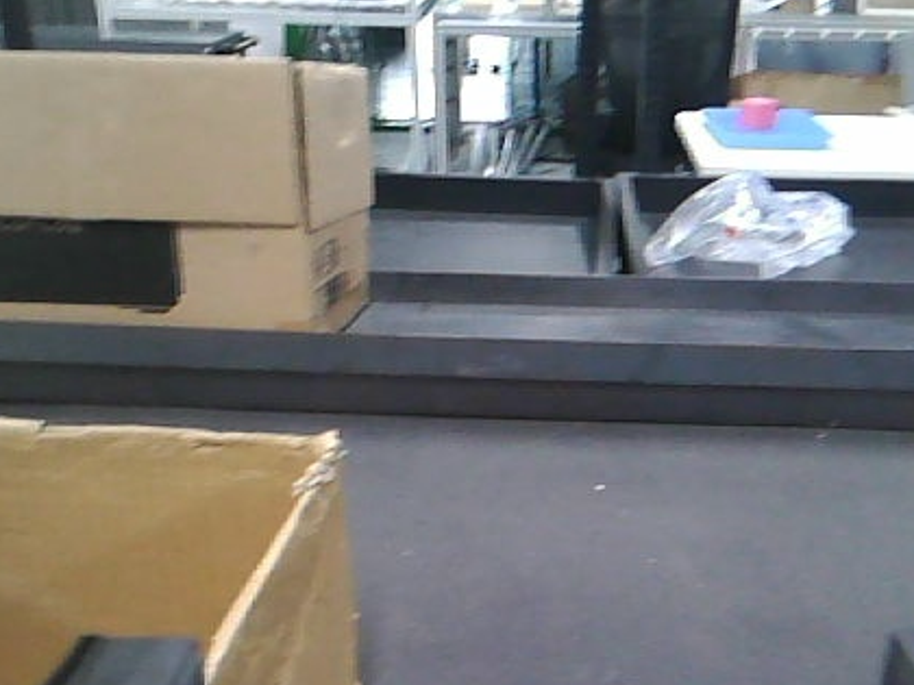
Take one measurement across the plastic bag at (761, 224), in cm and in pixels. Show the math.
Real size ≈ 26.4 cm
Edges: (673, 215), (852, 235)
Size in the image = √((852 − 673)² + (235 − 215)²) = 180 px
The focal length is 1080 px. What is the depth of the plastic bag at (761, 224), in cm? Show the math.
Distance = focal length × real size ÷ size in the image = 1080 × 26.4 ÷ 180 = 158.4 cm
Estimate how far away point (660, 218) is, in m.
1.78
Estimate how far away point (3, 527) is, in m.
0.51
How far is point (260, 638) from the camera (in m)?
0.37
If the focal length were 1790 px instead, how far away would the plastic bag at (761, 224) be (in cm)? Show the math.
Distance = focal length × real size ÷ size in the image = 1790 × 26.4 ÷ 180 = 262.5 cm
